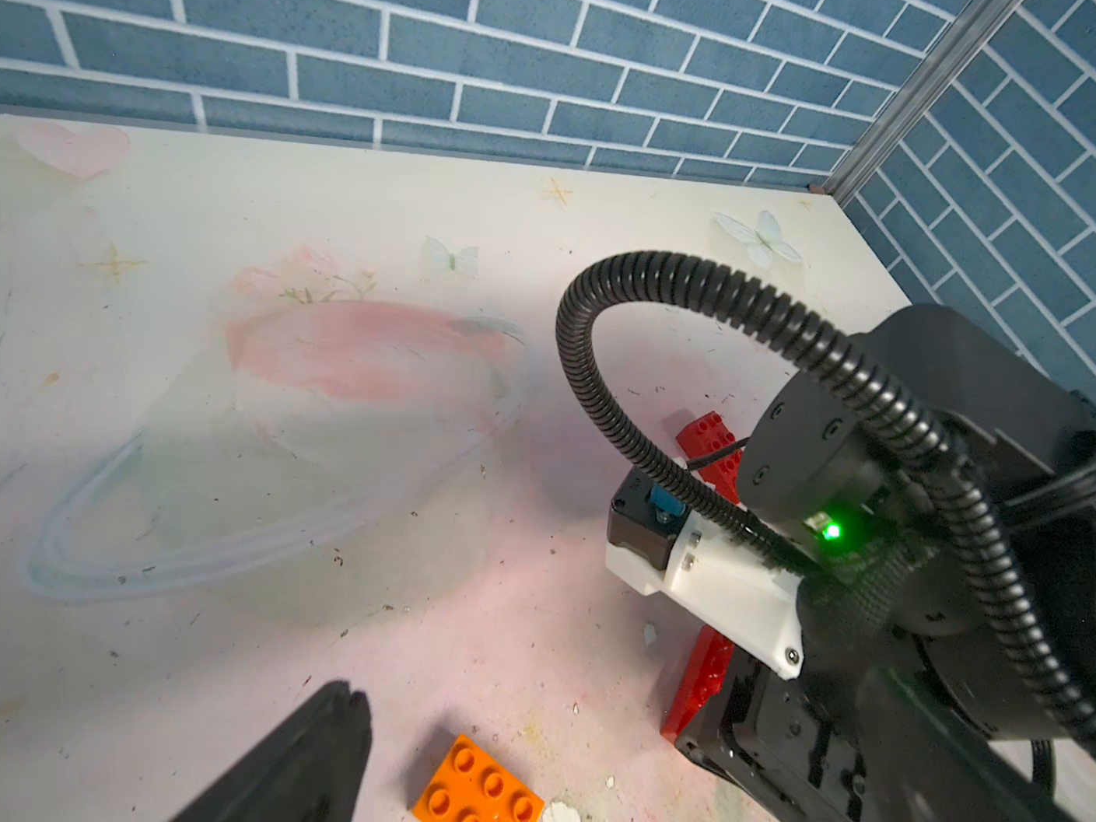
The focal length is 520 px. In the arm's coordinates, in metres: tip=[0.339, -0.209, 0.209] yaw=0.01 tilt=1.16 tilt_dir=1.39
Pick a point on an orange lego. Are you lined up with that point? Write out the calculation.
Orange lego: pixel (476, 791)
Spot straight below the gripper: (444, 757)
Offset right in the image: about 0.016 m
Offset up in the image: about -0.011 m
Image right, in the arm's axes = (cos(yaw), sin(yaw)) = (cos(0.01), sin(0.01)) = (1.000, 0.010)
Image up, in the arm's axes = (-sin(yaw), cos(yaw)) = (-0.010, 1.000)
Move = offset right * image right + offset up * image up = 0.016 * (1.000, 0.010) + (-0.011) * (-0.010, 1.000) = (0.016, -0.011) m
Goal = tip + move = (0.339, -0.209) + (0.016, -0.011) = (0.355, -0.220) m
Length of the move = sqrt(0.016^2 + (-0.011)^2) = 0.019 m
Lined up (within 0.02 m)? 0.019 < 0.02, so yes
